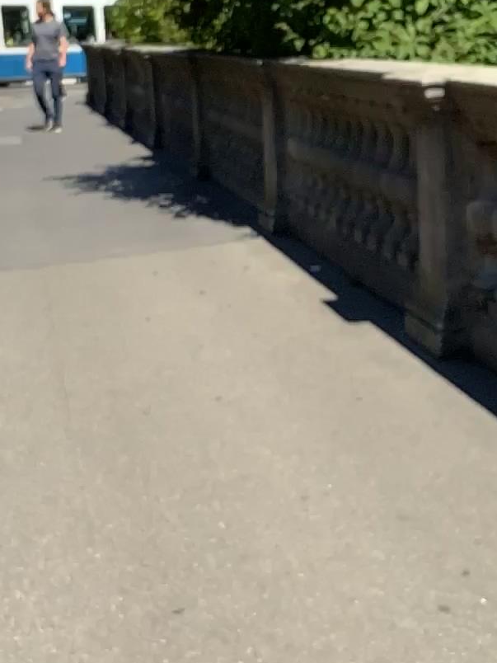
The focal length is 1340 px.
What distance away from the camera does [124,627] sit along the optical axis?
3072 millimetres

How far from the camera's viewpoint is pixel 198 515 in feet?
12.1

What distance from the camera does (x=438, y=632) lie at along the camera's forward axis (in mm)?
2932

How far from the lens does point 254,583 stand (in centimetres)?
324

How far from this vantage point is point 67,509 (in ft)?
12.4
